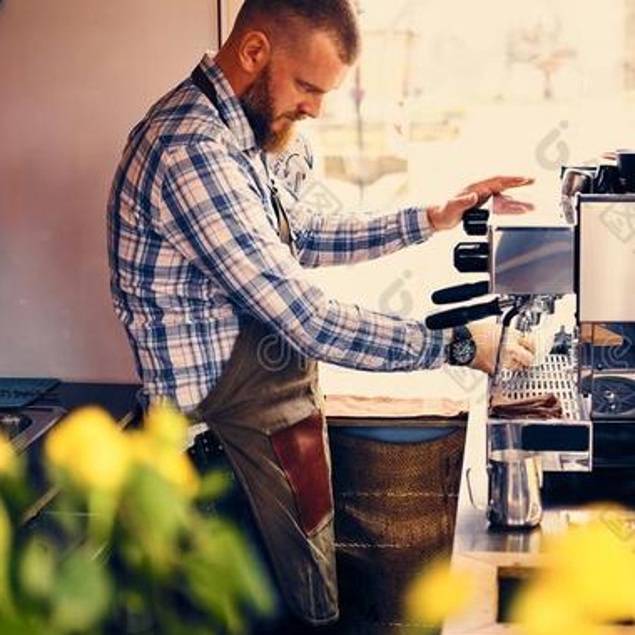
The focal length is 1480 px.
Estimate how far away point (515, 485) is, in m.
1.974
